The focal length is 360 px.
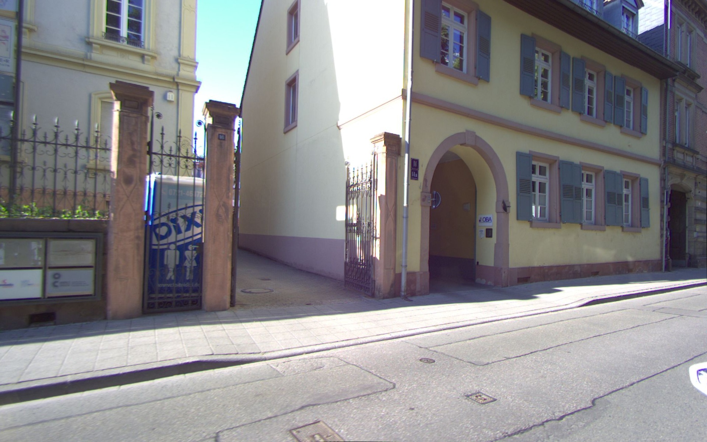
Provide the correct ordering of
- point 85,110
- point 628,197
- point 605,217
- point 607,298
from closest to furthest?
1. point 607,298
2. point 85,110
3. point 605,217
4. point 628,197

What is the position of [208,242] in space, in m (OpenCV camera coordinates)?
(-2.52, 0.31, 6.18)

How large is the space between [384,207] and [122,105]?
504cm

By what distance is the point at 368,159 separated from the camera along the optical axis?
931 cm

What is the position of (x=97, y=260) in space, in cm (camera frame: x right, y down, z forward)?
(-384, 52, 539)

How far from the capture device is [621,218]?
14.1 metres

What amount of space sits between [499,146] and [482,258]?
10.1 ft

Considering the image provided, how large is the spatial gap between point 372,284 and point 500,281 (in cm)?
418

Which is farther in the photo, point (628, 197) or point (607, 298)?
point (628, 197)

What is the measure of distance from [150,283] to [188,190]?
1.66 metres

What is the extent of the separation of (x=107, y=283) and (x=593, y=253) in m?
13.9

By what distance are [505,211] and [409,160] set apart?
147 inches

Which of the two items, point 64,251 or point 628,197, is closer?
point 64,251

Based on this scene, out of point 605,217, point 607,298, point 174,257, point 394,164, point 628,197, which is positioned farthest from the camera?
point 628,197

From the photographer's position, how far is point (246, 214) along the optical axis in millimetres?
19189

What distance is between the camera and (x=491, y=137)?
9980 millimetres

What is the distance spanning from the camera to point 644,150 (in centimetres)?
1458

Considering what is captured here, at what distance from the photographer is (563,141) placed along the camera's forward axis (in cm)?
1176

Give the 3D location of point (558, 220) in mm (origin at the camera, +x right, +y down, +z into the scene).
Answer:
(6427, -89, 11527)

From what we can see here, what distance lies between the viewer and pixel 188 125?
11517mm

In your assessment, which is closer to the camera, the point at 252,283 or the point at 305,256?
the point at 252,283

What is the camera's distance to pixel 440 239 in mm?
13102

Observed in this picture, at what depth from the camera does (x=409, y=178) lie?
839 cm
